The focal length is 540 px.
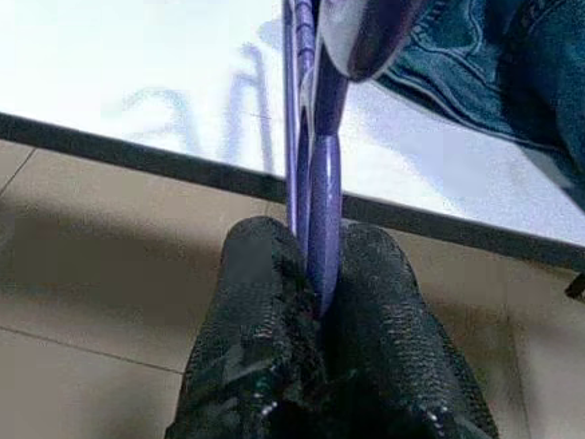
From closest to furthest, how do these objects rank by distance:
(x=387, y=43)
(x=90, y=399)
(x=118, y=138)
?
(x=387, y=43)
(x=118, y=138)
(x=90, y=399)

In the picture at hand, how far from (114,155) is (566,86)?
0.684ft

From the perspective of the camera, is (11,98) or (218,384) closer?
(218,384)

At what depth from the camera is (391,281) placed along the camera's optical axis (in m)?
0.072

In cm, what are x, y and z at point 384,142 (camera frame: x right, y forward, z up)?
(4.5, 26.4, 3.8)

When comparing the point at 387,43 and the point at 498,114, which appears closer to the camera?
the point at 387,43

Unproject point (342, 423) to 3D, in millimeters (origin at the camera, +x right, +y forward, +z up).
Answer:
(6, 63, -24)

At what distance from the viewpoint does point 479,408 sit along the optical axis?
6.1 cm

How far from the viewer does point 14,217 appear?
3.150 ft

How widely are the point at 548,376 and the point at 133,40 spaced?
93.2 centimetres

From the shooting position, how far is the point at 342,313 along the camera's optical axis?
71 mm

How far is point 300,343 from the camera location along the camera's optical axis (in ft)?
0.204

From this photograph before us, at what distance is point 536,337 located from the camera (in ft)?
3.285

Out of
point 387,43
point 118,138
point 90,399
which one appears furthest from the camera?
point 90,399

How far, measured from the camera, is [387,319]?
0.066m

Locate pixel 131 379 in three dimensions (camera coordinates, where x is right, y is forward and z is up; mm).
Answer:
(-250, 823, -248)

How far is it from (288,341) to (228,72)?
239 mm

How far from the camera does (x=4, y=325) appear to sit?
2.766 ft

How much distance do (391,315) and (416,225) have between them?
0.185 metres

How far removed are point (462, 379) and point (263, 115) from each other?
0.697ft

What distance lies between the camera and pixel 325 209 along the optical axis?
0.076m

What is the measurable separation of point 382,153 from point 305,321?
0.661 feet
